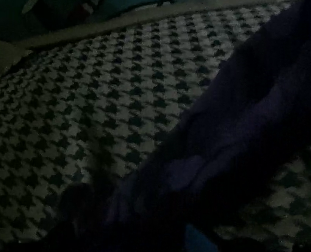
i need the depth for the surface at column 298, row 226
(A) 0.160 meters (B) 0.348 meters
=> (A) 0.160 meters
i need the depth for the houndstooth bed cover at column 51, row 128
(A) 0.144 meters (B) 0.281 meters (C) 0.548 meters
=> (B) 0.281 meters
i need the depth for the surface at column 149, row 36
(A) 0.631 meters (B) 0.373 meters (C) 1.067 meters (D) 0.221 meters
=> (B) 0.373 meters
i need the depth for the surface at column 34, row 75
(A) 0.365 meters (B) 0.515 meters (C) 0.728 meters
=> (A) 0.365 meters
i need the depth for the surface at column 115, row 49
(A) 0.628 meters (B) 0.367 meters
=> (B) 0.367 meters
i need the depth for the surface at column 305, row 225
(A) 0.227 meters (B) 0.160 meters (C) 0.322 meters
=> (B) 0.160 meters
